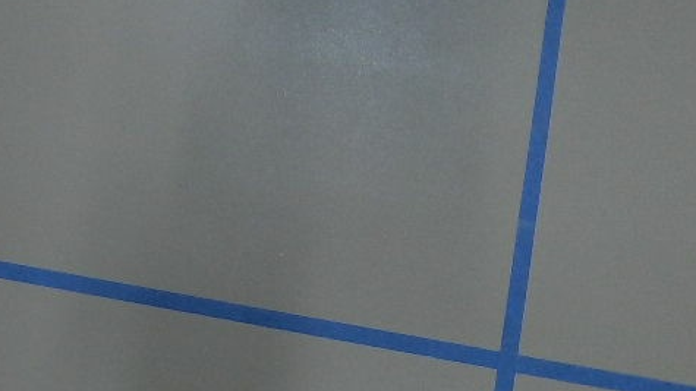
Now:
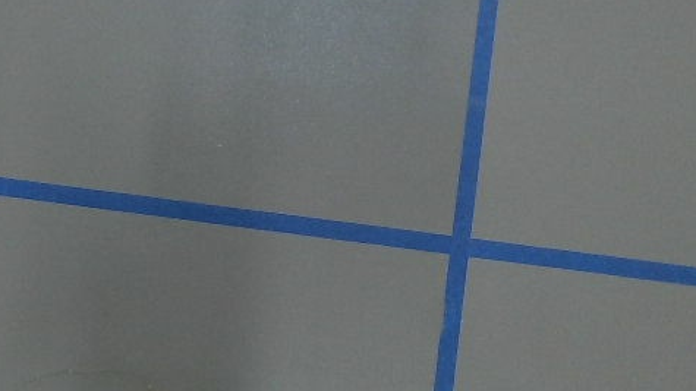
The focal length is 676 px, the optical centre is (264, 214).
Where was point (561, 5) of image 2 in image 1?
[609, 135]
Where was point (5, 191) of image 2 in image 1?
[79, 288]
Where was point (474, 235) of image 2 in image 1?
[521, 351]
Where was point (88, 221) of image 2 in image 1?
[155, 320]
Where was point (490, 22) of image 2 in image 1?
[540, 149]
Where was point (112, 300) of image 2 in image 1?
out of view
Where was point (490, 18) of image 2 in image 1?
[540, 145]
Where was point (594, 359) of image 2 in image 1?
out of view
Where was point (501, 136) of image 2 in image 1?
[549, 258]
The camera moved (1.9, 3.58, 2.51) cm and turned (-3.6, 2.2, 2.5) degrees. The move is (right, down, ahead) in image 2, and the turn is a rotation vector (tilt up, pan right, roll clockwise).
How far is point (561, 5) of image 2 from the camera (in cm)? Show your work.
Match in image 1: (609, 135)
Lens distortion: small
With the camera's turn undone = (609, 135) rotated by (3.6, -2.2, -2.5) degrees = (575, 79)
Disparity in y = 79 - 5 = 74 px
Pixels from centre = 79 - 214 = -135 px
Depth = (focal length × move down - pixels from centre × move ahead) / disparity = (676 × 3.58 - (-135) × 2.51) / 74 = (2420.08 - (-338.85)) / 74 = 2758.93 / 74 = 37.3 cm
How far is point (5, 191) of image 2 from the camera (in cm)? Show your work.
Match in image 1: (79, 288)
Lens distortion: small
With the camera's turn undone = (79, 288) rotated by (3.6, -2.2, -2.5) degrees = (54, 254)
Disparity in y = 254 - 191 = 63 px
Pixels from centre = 254 - 214 = 40 px
Depth = (focal length × move down - pixels from centre × move ahead) / disparity = (676 × 3.58 - 40 × 2.51) / 63 = (2420.08 - 100.4) / 63 = 2319.68 / 63 = 36.8 cm
